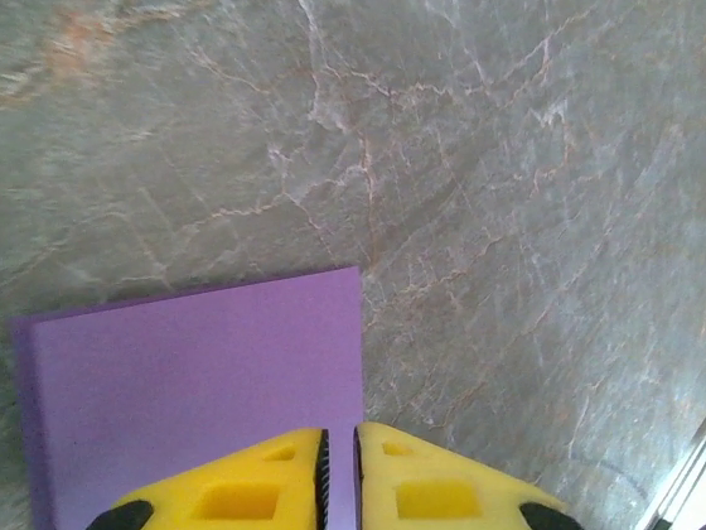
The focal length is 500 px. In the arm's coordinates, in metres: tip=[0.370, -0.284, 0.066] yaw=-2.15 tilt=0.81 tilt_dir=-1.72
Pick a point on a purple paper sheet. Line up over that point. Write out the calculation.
Purple paper sheet: at (140, 391)
Going straight down, the gripper lands at: (228, 390)
Error right in the image ≈ -0.022 m
Error up in the image ≈ 0.006 m
Image right, in the arm's axes = (cos(yaw), sin(yaw)) = (cos(-2.15), sin(-2.15)) = (-0.547, -0.837)
Image up, in the arm's axes = (-sin(yaw), cos(yaw)) = (0.837, -0.547)
Move = error right * image right + error up * image up = -0.022 * (-0.547, -0.837) + 0.006 * (0.837, -0.547) = (0.017, 0.015) m
Target = tip + move = (0.370, -0.284) + (0.017, 0.015) = (0.387, -0.269) m
Distance to move = sqrt(0.017^2 + 0.015^2) = 0.023 m
Lined up before moving (within 0.02 m)? 0.023 >= 0.02, so no
